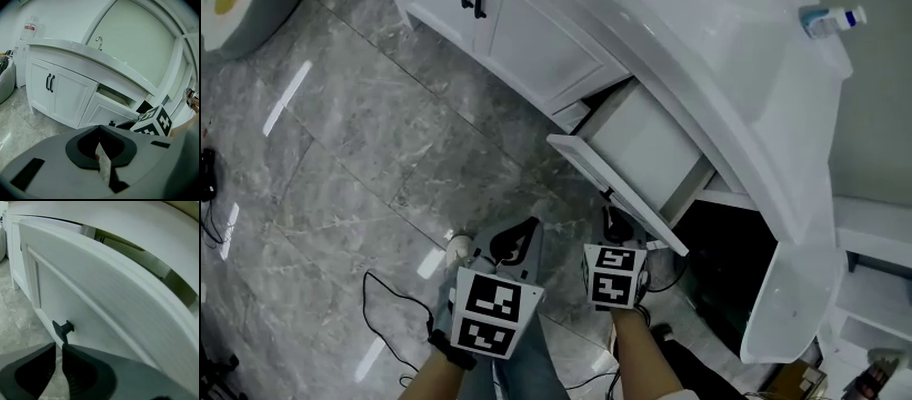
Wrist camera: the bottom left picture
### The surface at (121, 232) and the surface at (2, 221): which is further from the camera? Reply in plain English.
Of the surface at (121, 232) and the surface at (2, 221), the camera is farther from the surface at (2, 221).

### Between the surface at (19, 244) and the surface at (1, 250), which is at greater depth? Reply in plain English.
Checking the surface at (19, 244) against the surface at (1, 250), the farther from the camera turns out to be the surface at (1, 250).

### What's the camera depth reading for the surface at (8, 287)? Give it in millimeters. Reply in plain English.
The surface at (8, 287) is at a depth of 606 mm.

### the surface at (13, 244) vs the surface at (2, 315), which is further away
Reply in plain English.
Seen from the camera, of the surface at (13, 244) and the surface at (2, 315) the further one is the surface at (2, 315).

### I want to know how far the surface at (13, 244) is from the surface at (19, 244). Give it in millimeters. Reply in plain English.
A straight line from the surface at (13, 244) to the surface at (19, 244) would be 114 mm long.

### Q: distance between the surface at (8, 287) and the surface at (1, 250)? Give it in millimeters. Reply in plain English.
A string stretched from the surface at (8, 287) to the surface at (1, 250) would measure 661 mm.

